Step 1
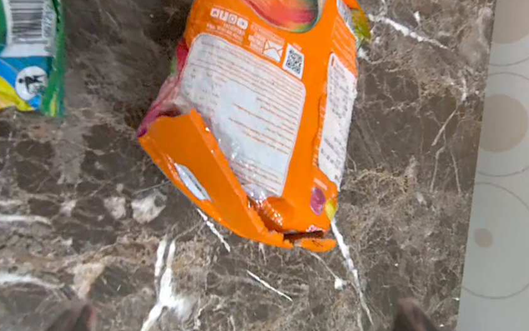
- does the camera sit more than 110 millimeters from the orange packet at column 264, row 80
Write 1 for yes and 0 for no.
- 1
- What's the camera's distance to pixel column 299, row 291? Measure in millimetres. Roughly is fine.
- 264 millimeters
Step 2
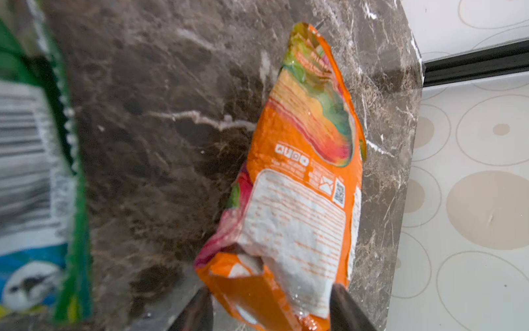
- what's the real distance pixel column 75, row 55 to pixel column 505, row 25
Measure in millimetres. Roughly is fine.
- 470 millimeters
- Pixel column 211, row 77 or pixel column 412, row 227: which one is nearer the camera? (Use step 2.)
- pixel column 211, row 77
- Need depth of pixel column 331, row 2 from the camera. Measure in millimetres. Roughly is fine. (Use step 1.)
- 209 millimeters
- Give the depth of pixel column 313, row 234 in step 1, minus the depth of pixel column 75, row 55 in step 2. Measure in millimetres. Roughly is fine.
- 136 millimeters
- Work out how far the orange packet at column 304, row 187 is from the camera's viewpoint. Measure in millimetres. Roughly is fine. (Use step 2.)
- 92 millimeters
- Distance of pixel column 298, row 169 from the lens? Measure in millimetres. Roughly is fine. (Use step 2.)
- 92 millimeters
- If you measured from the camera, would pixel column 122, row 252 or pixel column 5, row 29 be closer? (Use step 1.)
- pixel column 5, row 29
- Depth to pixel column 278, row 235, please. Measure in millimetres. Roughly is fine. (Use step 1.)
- 191 millimeters
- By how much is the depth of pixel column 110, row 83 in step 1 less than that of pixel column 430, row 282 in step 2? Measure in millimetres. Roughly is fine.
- 159 millimeters
